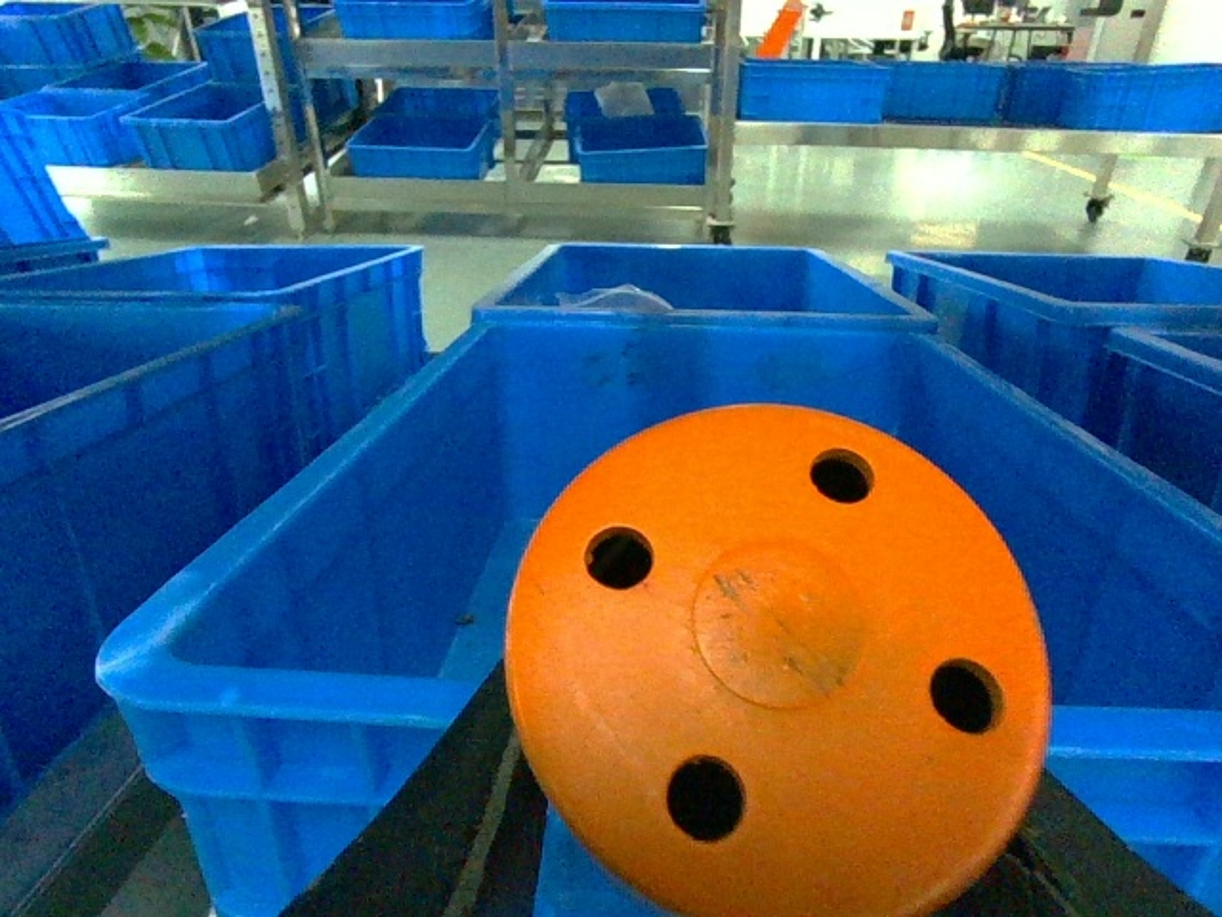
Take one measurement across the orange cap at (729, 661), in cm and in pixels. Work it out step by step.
Physical size ~ 4.6 cm
Edges: (506, 661), (1045, 661)
Size in pixels = 1045 - 506 = 539 px
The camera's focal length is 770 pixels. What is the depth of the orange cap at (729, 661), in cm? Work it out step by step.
Distance = focal length * physical size / size in pixels = 770 * 4.6 / 539 = 6.6 cm
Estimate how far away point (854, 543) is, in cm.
6.5
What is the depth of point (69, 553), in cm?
35.4
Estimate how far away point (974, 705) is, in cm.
6.5
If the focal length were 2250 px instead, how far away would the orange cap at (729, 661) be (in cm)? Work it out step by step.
Distance = focal length * physical size / size in pixels = 2250 * 4.6 / 539 = 19.2 cm
